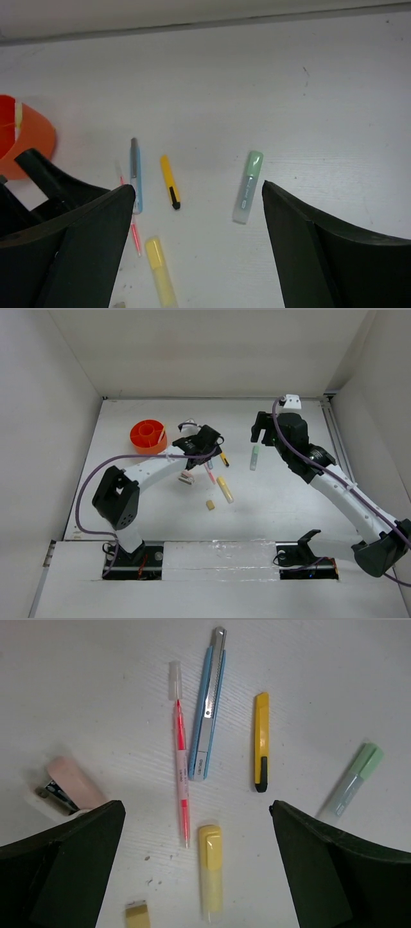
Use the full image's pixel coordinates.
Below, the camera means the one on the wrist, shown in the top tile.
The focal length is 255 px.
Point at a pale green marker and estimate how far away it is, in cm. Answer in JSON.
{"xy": [246, 187], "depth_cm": 41.7}
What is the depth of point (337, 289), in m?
0.065
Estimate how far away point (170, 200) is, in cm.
43.7
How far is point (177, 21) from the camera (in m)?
0.570
